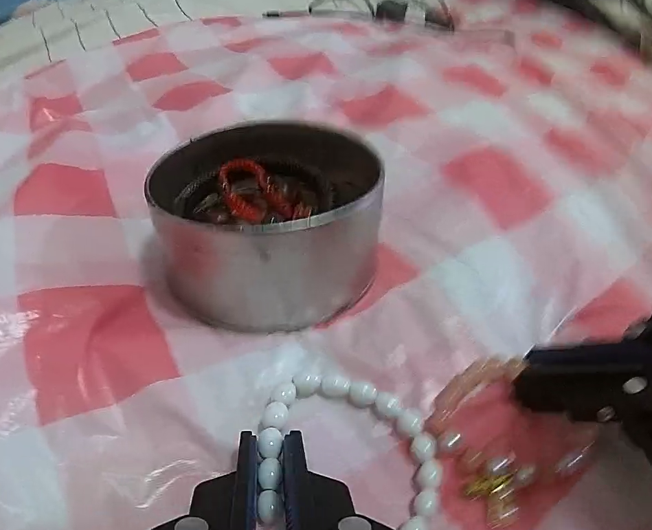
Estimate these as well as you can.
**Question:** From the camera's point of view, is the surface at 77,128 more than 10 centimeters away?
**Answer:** yes

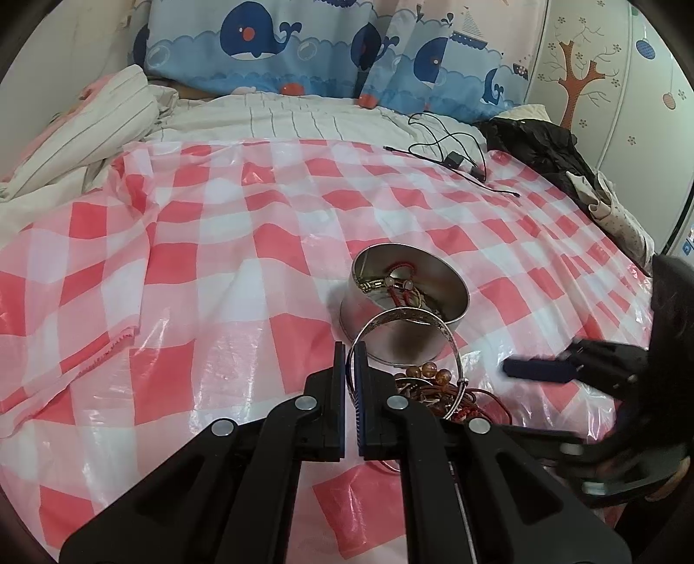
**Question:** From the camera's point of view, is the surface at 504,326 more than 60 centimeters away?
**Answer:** no

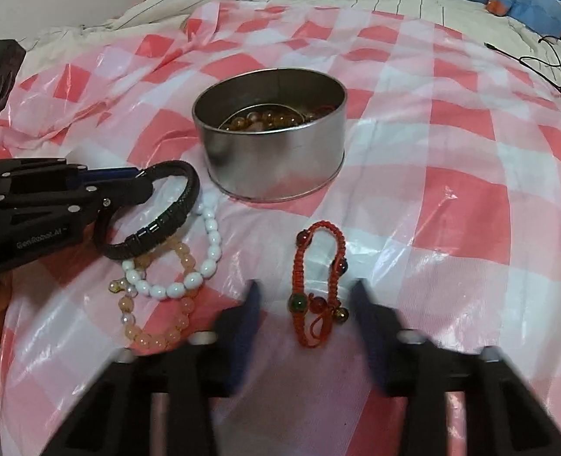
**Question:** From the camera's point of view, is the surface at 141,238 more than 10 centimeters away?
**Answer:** yes

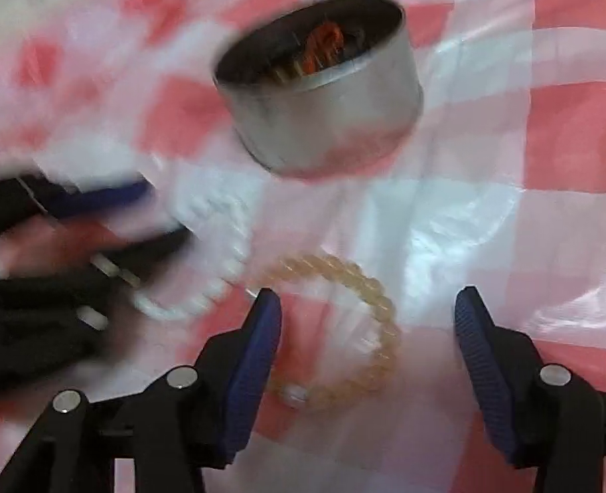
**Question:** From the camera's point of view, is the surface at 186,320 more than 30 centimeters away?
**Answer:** no

